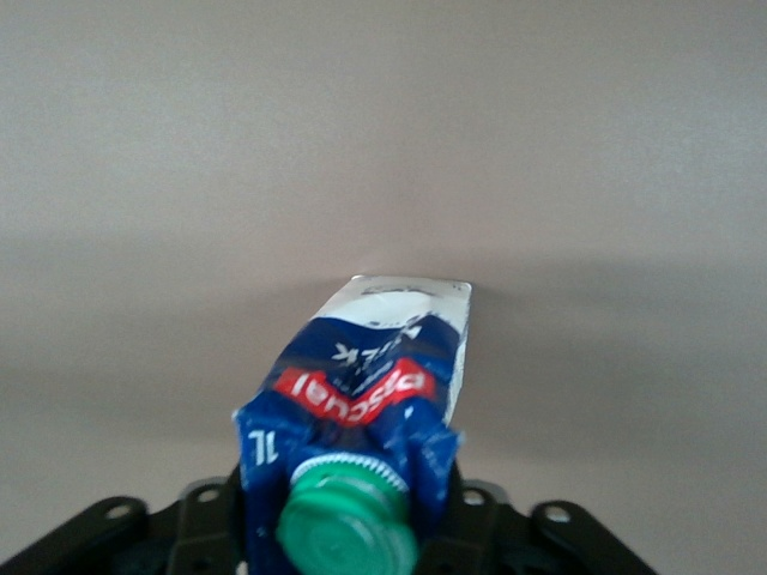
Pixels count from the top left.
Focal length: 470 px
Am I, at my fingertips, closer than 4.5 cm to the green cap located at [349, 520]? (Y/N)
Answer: N.
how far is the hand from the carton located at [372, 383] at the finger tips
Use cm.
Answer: 5.0
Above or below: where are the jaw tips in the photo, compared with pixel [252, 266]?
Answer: Below.
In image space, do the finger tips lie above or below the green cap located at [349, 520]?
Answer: Above.
